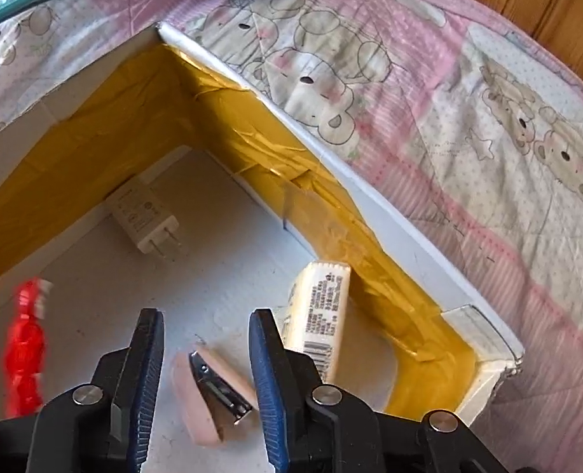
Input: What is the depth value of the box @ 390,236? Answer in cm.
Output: approx. 15.2 cm
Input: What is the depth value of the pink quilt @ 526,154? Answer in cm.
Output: approx. 30.1 cm
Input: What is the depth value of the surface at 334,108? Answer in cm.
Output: approx. 29.7 cm
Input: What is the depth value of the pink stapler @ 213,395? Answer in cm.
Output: approx. 20.5 cm
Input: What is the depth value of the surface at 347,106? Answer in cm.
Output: approx. 29.9 cm
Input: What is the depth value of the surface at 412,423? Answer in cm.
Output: approx. 8.0 cm
